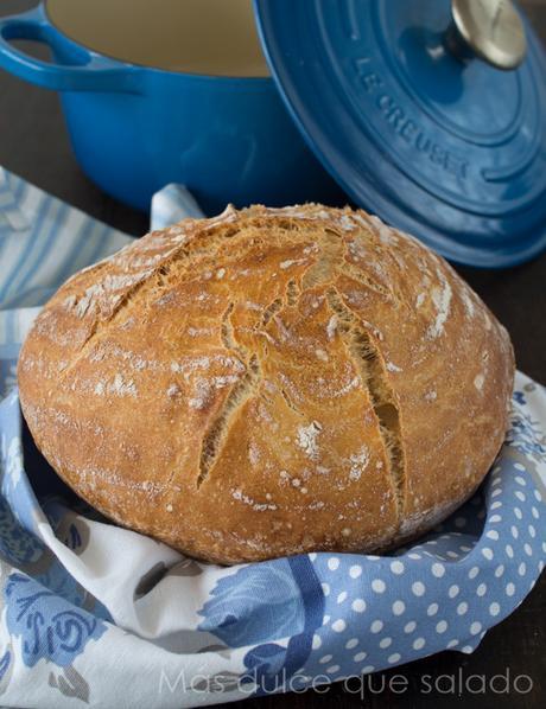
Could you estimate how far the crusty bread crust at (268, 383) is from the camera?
58.5 cm
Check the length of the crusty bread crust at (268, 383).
22.5 cm
